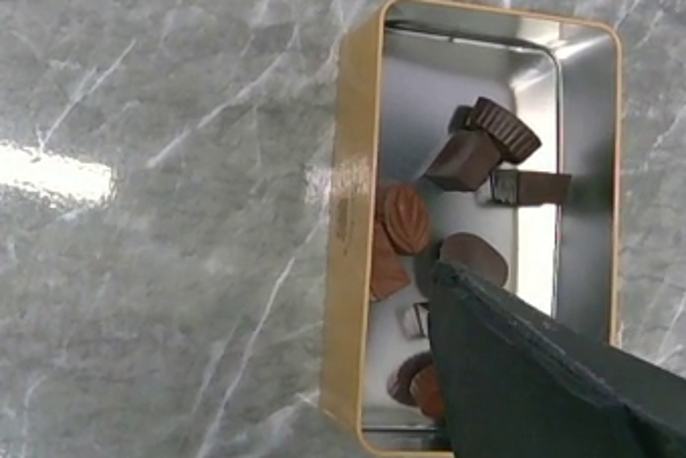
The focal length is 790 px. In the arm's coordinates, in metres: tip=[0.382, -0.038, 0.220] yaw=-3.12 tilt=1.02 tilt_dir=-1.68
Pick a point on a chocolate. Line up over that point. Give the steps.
Chocolate: at (519, 144)
Spot straight below the gripper: (122, 277)
Error right in the picture ~ 0.177 m
Error up in the picture ~ 0.063 m
Picture right, in the arm's axes = (cos(yaw), sin(yaw)) = (cos(-3.12), sin(-3.12)) = (-1.000, -0.022)
Picture up, in the arm's axes = (-sin(yaw), cos(yaw)) = (0.022, -1.000)
Move = error right * picture right + error up * picture up = 0.177 * (-1.000, -0.022) + 0.063 * (0.022, -1.000) = (-0.176, -0.067) m
Target = tip + move = (0.382, -0.038) + (-0.176, -0.067) = (0.206, -0.105) m
Distance to move = sqrt((-0.176)**2 + (-0.067)**2) = 0.188 m
Lined up already (within 0.02 m)? 0.188 >= 0.02, so no
